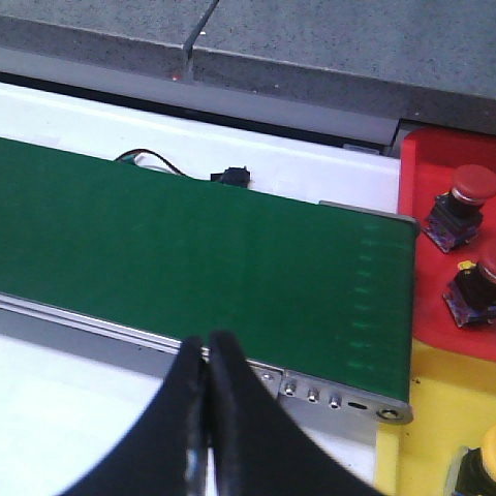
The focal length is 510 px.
Someone sharing the camera's viewpoint is told to glance toward the yellow tray at pixel [461, 395]. With 12 o'clock straight ahead, should they glance nearer 9 o'clock or 3 o'clock?
3 o'clock
To push the yellow tray at pixel [461, 395] off the nearer of the photo's left and right edges, which side of it do I poke, right or left?
left
